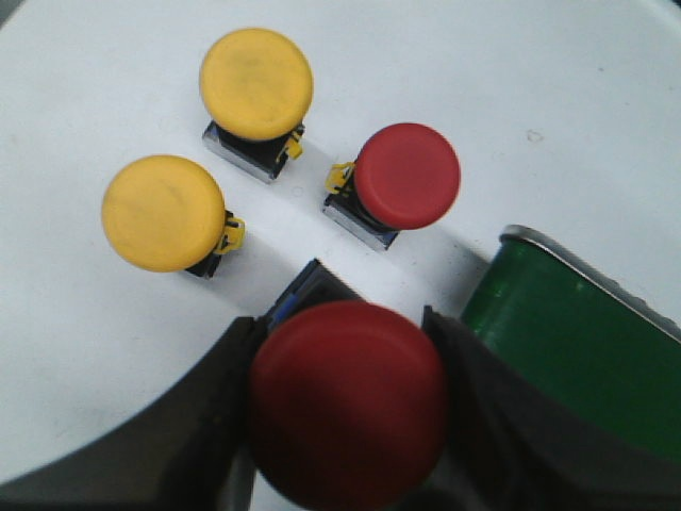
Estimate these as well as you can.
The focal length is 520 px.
true distance the spot at <213, 411> to the spot at <409, 59>:
23cm
range delta the spot at <430, 132> minus the spot at <213, 411>:
11cm
the spot at <148, 233> ↔ the spot at <142, 416> distance:
10cm
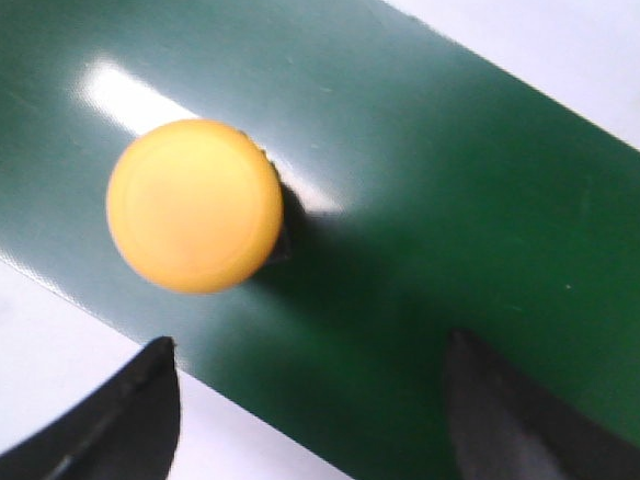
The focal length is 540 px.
true distance the spot at <104, 376> to the spot at <489, 318>:
18cm
range delta the spot at <66, 312> minus the spot at <341, 38>:
7cm
the spot at <303, 402> ↔ the spot at <66, 312> distance:
13cm
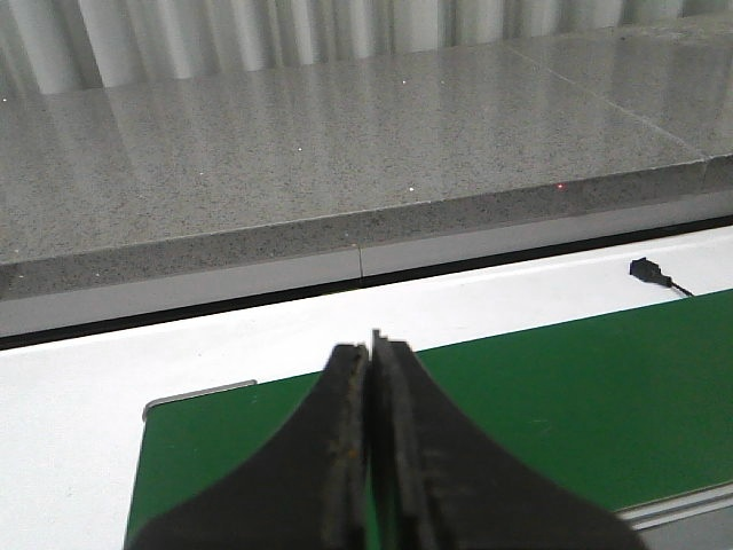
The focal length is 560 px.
true distance the spot at <546, 22> to the spot at <337, 258>:
72cm
range delta the spot at <418, 123> minus the spot at <92, 445>:
30cm
the spot at <592, 111> ↔ the spot at <92, 445> distance:
68cm
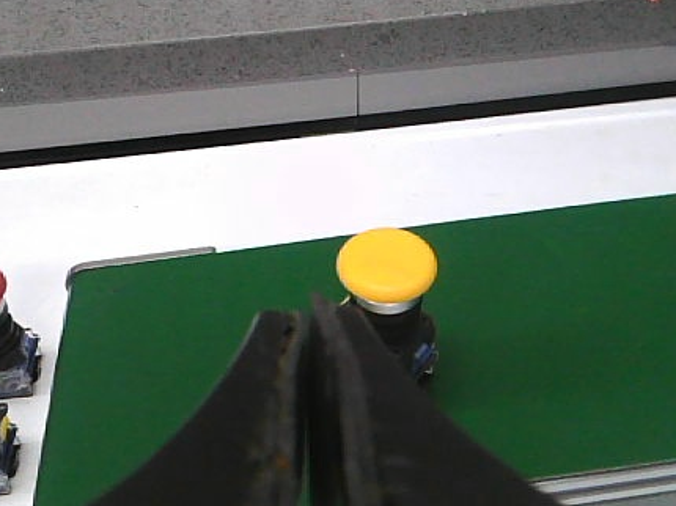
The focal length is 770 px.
true distance the spot at <558, 450> to the spot at <302, 168>:
30cm
the spot at <162, 278> ↔ the spot at <197, 491> distance:
34cm
